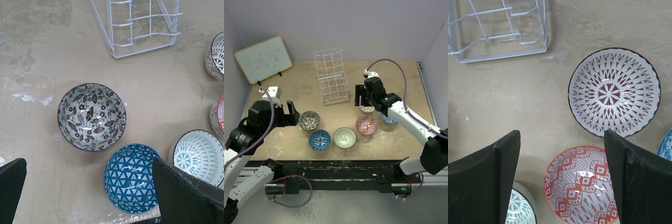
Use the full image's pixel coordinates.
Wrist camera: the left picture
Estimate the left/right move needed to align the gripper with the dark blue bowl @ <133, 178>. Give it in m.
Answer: 0.07 m to the right
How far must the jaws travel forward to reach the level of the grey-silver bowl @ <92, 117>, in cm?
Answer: Approximately 21 cm
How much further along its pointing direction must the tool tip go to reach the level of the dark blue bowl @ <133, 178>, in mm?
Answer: Approximately 119 mm
